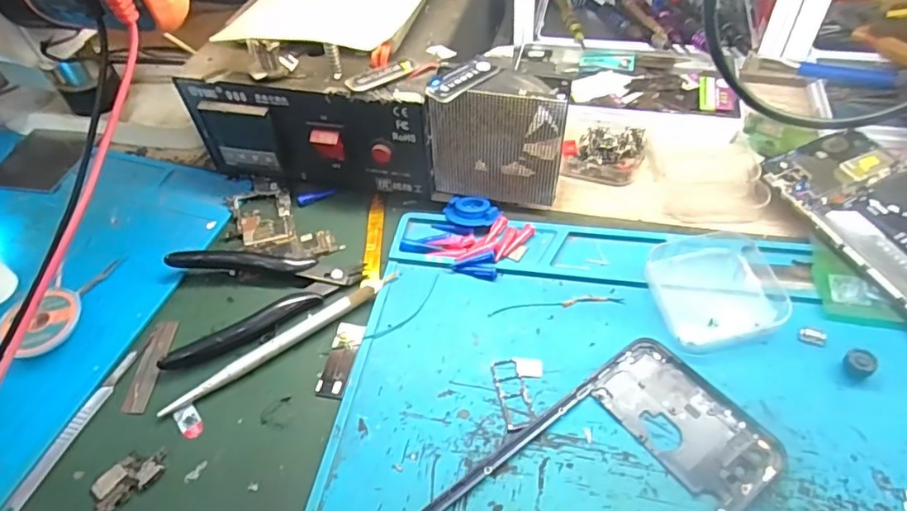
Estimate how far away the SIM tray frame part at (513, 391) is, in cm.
28.5
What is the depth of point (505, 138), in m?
0.333
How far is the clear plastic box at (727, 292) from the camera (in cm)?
31.2
